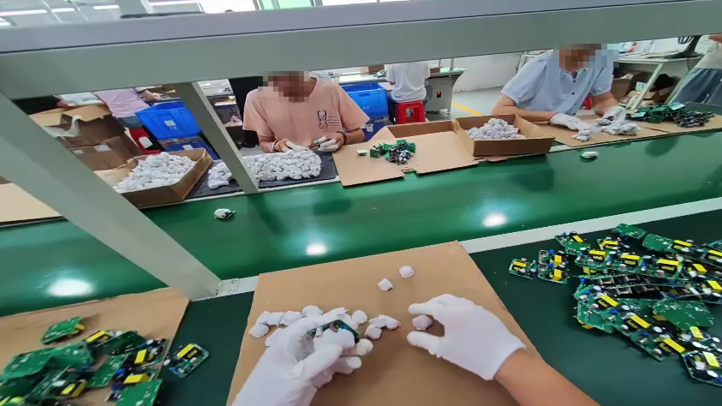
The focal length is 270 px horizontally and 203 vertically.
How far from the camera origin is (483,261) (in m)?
0.452

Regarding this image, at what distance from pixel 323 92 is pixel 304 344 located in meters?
1.211

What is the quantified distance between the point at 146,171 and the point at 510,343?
3.872ft

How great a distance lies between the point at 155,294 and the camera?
503 mm

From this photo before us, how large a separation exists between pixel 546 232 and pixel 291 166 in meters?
0.746

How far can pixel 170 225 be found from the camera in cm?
76.5

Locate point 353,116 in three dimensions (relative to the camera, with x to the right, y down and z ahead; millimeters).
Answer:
(-27, -529, 1283)

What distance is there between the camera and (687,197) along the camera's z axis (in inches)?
57.18

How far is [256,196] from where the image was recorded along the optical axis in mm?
841

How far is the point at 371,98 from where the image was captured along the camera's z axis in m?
2.927

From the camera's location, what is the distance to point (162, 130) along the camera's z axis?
3.362 m

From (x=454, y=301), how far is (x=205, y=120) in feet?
2.403

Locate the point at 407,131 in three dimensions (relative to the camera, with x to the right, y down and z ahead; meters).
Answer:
(0.252, -0.504, 1.432)

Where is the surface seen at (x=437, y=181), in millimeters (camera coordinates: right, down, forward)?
(271, -99, 910)

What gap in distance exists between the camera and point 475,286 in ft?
1.320

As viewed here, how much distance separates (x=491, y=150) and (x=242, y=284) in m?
0.827

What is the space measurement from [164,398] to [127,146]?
15.397ft

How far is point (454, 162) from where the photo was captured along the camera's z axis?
2.715 feet
